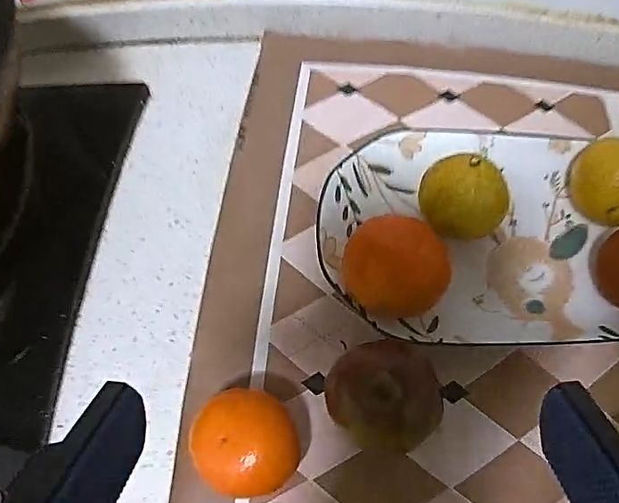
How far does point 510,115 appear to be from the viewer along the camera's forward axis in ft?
1.34

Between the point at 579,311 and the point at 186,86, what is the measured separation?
0.35 meters

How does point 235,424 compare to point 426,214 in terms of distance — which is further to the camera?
point 426,214

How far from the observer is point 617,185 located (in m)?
0.31

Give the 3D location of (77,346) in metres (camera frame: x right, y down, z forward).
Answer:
(-0.158, 0.065, 0.345)

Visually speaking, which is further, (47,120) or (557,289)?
(47,120)

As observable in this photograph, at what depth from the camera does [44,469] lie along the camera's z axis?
0.08 metres

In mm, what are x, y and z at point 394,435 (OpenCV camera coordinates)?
(42, 93, 263)

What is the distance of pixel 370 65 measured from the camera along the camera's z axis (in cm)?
43.8

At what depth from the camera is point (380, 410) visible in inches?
10.34

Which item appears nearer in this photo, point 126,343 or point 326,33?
point 126,343

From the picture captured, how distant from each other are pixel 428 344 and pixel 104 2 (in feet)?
1.34

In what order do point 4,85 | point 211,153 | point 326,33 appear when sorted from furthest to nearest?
point 326,33
point 211,153
point 4,85

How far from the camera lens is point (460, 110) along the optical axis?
41.3cm

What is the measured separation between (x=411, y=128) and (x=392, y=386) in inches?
8.56

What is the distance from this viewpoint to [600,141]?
12.65 inches

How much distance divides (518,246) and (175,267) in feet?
0.77

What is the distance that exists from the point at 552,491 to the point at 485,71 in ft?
1.09

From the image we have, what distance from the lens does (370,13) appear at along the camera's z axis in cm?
42.6

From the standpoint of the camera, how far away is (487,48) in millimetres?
440

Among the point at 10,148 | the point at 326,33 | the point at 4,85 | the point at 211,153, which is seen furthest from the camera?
the point at 326,33

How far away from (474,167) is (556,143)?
0.10 m

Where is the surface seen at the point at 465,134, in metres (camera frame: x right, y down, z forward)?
(0.110, -0.082, 0.368)
